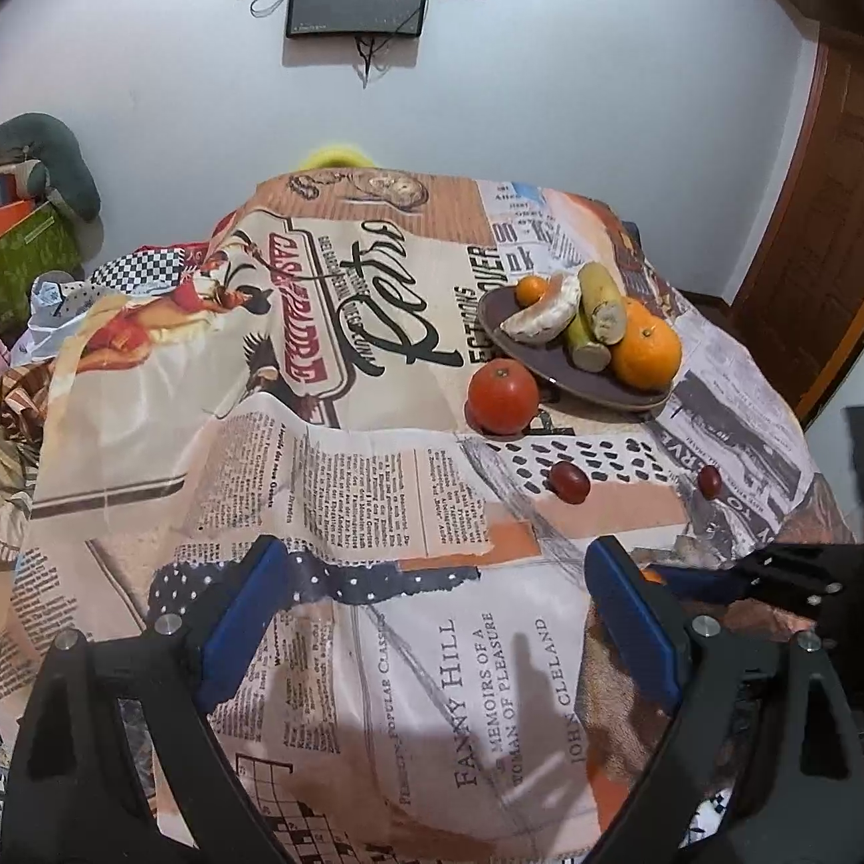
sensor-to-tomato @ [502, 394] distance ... 26 centimeters
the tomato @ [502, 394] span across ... 5 centimeters
